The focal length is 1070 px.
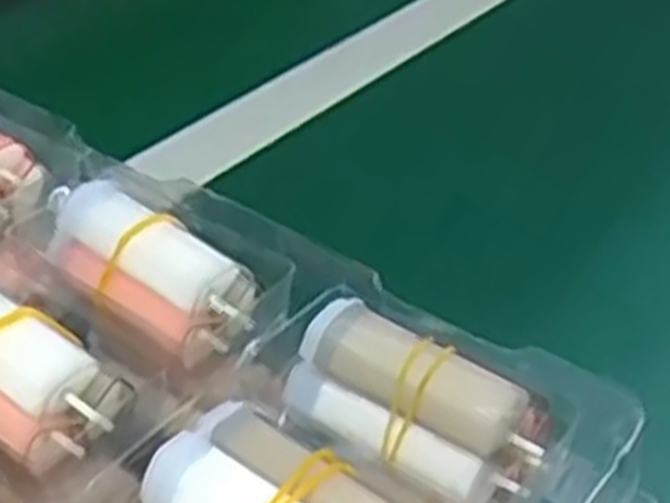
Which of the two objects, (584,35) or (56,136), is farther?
(584,35)

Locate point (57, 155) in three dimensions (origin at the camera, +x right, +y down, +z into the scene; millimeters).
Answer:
(-96, -33, 376)

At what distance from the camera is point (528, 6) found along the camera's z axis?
2.742 feet

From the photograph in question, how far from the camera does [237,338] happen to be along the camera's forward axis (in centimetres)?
32.3

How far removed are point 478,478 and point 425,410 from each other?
0.021m

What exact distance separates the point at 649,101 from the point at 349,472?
708 mm

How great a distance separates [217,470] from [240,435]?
0.035ft

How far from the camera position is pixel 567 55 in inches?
34.24

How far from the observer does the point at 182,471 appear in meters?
0.254

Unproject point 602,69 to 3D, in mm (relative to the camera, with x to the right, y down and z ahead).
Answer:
(221, -150, 872)

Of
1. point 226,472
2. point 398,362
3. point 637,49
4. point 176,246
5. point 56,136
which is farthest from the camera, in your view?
point 637,49

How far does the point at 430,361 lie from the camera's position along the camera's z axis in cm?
27.7

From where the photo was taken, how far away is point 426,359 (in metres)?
0.277

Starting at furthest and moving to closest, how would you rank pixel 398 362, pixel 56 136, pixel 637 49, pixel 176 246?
pixel 637 49
pixel 56 136
pixel 176 246
pixel 398 362

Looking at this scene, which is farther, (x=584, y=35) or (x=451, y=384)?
(x=584, y=35)

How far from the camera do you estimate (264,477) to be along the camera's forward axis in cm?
24.9

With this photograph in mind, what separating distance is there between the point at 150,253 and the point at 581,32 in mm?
610

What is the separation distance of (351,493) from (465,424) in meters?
0.037

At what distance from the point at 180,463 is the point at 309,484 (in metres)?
0.033

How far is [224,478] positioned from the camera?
9.89 inches

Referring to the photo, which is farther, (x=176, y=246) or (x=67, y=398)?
(x=176, y=246)

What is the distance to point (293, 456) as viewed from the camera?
25.7 centimetres

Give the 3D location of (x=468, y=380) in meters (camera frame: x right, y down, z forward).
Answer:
(0.034, 0.033, 0.272)
